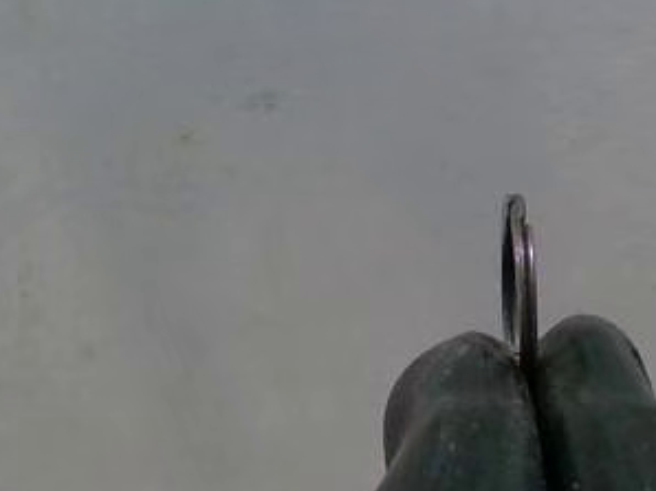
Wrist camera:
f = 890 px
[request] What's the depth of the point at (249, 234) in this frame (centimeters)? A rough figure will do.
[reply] Maybe 79 cm.
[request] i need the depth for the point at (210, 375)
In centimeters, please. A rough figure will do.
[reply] Its depth is about 85 cm.
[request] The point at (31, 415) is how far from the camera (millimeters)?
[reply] I'd estimate 914 mm.
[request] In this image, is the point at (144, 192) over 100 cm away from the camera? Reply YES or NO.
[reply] NO
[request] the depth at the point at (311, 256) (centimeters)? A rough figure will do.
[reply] The point at (311, 256) sits about 78 cm away.
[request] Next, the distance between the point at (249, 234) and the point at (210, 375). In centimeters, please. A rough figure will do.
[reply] 15 cm or so.
